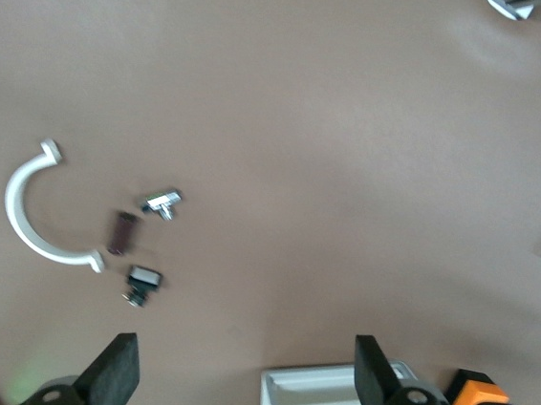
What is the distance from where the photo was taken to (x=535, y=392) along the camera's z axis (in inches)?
31.94

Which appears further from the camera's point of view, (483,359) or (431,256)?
(483,359)

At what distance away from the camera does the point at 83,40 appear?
0.48 metres

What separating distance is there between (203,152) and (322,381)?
1.566ft

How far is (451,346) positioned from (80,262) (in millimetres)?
708

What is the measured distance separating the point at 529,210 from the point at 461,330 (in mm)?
262

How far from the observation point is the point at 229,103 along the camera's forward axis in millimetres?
534

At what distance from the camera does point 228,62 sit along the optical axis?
51.7cm

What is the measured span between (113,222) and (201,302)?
0.20m

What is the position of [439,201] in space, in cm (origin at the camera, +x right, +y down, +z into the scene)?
(28.7, -0.2, 62.9)

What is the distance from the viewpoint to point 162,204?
1.792ft

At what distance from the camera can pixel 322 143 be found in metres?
0.57

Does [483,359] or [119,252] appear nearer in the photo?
[119,252]

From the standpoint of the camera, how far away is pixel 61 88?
0.50m

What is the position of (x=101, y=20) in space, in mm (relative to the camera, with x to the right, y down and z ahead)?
(-217, -234, 480)

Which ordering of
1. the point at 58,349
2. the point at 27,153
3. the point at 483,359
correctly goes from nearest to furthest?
the point at 27,153, the point at 58,349, the point at 483,359

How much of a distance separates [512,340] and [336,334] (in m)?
0.39

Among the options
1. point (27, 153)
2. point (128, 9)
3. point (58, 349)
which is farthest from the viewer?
point (58, 349)

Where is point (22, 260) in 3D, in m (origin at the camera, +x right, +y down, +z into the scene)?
(-0.380, 0.089, 0.559)

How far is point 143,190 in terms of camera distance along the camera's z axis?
0.55 metres

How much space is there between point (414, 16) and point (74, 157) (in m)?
0.52

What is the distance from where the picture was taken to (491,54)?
566 mm
